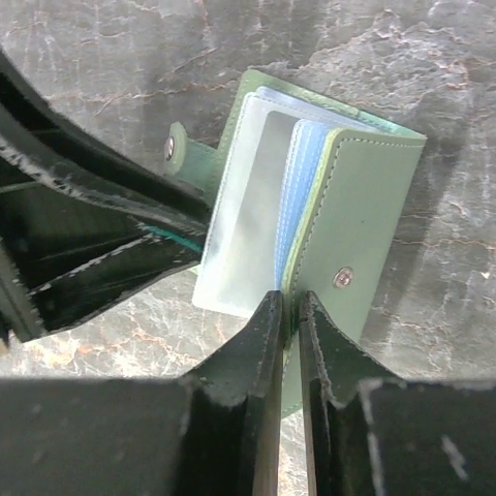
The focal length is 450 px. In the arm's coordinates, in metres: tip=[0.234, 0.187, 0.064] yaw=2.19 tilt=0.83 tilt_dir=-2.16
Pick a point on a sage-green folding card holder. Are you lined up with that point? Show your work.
Sage-green folding card holder: at (327, 257)
Going straight down, the gripper lands at: (291, 299)
Error right in the picture ≈ 0.011 m
Error up in the picture ≈ 0.014 m
Picture right, in the arm's axes = (cos(yaw), sin(yaw)) = (cos(2.19), sin(2.19)) = (-0.580, 0.814)
Picture up, in the arm's axes = (-sin(yaw), cos(yaw)) = (-0.814, -0.580)
Move = error right * picture right + error up * picture up = 0.011 * (-0.580, 0.814) + 0.014 * (-0.814, -0.580) = (-0.018, 0.001) m
New position = tip + move = (0.234, 0.187) + (-0.018, 0.001) = (0.216, 0.188) m
Length of the move = sqrt((-0.018)^2 + 0.001^2) = 0.018 m
Lined up (within 0.02 m)? 0.018 < 0.02, so yes
